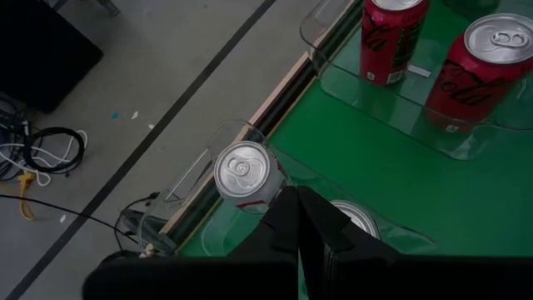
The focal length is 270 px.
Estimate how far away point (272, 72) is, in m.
1.543
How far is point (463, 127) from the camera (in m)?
0.250
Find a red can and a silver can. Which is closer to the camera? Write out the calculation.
Red can: at (393, 17), depth ≈ 26.5 cm
Silver can: at (251, 180), depth ≈ 23.0 cm
Comparison: 23.0 < 26.5
Answer: silver can
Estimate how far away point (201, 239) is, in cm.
36.3
